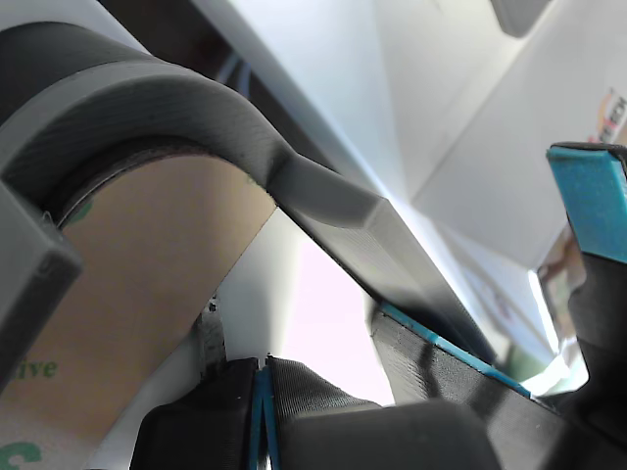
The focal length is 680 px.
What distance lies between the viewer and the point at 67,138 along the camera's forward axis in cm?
8.7

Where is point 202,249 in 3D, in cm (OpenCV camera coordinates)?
(-1.9, 0.0, 10.6)

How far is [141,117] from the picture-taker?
94mm

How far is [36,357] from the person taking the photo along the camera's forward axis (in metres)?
0.089

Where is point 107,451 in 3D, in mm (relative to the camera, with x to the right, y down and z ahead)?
(-39, 36, 110)

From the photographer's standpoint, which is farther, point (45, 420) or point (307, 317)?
point (307, 317)

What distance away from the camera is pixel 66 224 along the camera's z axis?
0.084 metres

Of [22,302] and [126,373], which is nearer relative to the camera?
[22,302]

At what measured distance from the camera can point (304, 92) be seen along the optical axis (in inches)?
10.01

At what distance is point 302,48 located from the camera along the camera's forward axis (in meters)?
0.242

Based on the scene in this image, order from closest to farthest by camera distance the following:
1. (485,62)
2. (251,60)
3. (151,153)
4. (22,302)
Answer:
(22,302)
(151,153)
(251,60)
(485,62)

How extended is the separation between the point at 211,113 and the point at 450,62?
0.228 m

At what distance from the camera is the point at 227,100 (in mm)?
104

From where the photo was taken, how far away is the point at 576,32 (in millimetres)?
339

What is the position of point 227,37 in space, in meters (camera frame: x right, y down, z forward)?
(-0.034, -0.074, 0.223)

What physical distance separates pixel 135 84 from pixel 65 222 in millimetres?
23

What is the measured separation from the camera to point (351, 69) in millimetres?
264

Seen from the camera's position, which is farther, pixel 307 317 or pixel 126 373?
pixel 307 317

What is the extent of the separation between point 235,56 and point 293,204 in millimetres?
133

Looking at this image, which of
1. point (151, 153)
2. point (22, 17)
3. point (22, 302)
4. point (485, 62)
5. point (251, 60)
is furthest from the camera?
point (485, 62)

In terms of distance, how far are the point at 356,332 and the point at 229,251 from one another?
49 millimetres

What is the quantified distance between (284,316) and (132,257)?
4.2 centimetres
